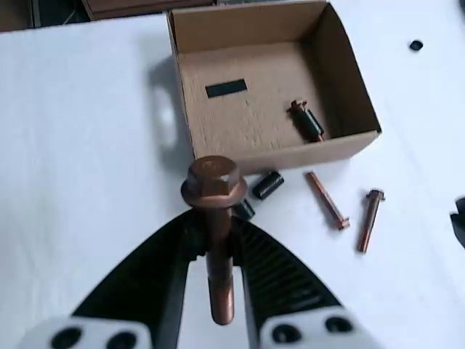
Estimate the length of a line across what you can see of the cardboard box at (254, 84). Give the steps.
Real span: about 20.1 cm
Endpoints: (183, 96), (357, 69)
Span in pixels = sqrt((357 - 183)^2 + (96 - 69)^2) = 176 px
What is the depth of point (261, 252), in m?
0.11
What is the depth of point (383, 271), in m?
0.34
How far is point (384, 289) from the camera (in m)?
0.34
